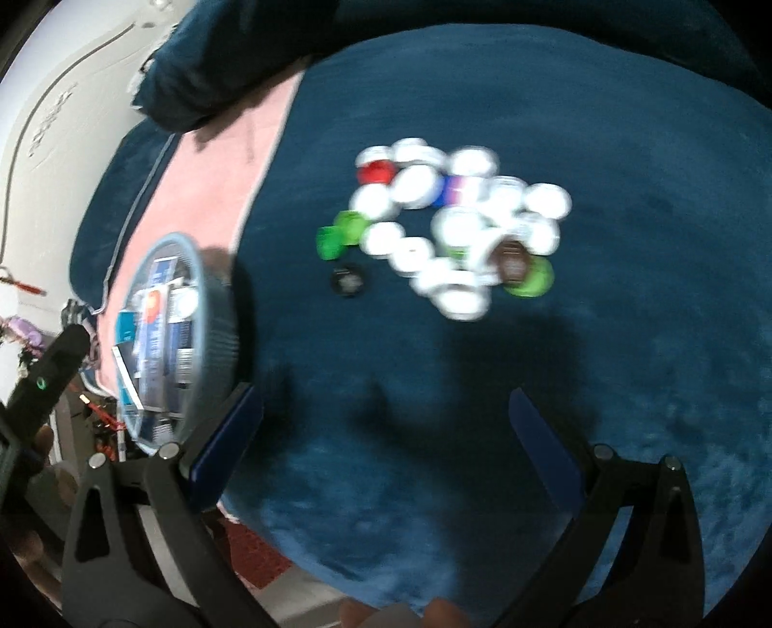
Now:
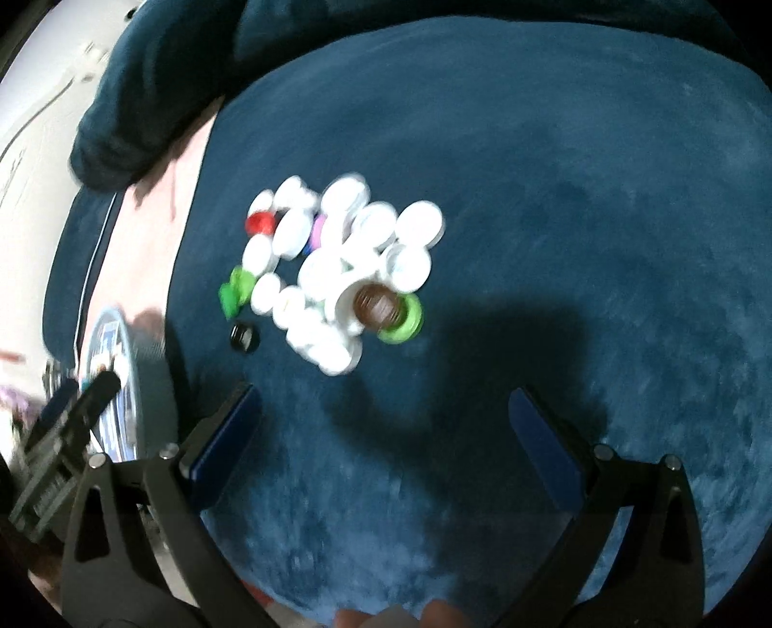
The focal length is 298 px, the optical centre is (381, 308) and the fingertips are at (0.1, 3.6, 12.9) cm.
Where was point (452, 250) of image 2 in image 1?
[572, 229]
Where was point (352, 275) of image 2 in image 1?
[494, 232]
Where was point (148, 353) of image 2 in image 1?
[216, 289]
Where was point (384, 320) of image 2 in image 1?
[521, 275]
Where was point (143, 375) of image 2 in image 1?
[212, 309]
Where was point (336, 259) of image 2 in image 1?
[475, 215]
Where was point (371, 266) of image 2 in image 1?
[511, 227]
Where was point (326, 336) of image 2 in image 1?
[459, 284]
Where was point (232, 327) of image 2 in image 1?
[331, 270]
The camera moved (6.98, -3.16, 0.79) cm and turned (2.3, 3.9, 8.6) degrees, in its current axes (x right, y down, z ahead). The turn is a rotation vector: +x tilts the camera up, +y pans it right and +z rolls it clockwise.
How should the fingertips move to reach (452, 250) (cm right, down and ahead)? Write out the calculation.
In image 1: (572, 229)
Lens distortion: too large to triangulate
Estimated depth: about 17.9 cm
Right of the camera: about 4.4 cm
Down from the camera: about -3.6 cm
From the fingertips = (right, down, depth) - fingertips = (4.4, -3.6, 17.9) - (0.1, 3.6, 12.9) = (4.3, -7.2, 5.0) cm
Is that point where the fingertips would close? no
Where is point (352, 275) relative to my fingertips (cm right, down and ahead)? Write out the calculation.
In image 1: (494, 232)
Lens distortion: too large to triangulate
Estimated depth: about 17.1 cm
Right of the camera = (x - centre x) * depth / focal length = (352 - 381) * 17.1 / 298 = -1.7 cm
Down from the camera = (y - centre y) * depth / focal length = (275 - 308) * 17.1 / 298 = -1.9 cm
From the fingertips = (right, down, depth) - fingertips = (-1.7, -1.9, 17.1) - (0.1, 3.6, 12.9) = (-1.8, -5.5, 4.2) cm
Is that point where the fingertips would close? no
